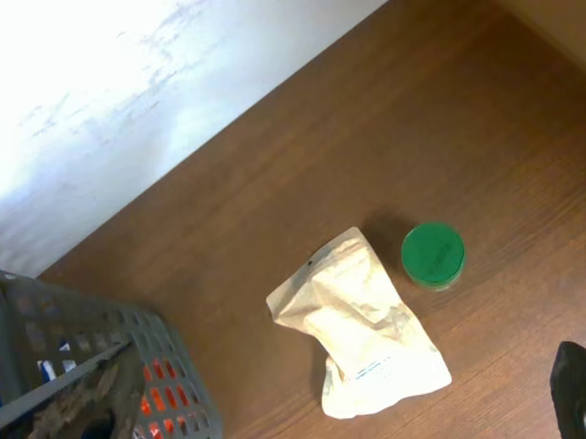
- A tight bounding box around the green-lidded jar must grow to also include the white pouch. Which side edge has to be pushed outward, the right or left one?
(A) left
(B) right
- A
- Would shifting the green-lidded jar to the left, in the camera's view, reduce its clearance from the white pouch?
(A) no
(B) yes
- B
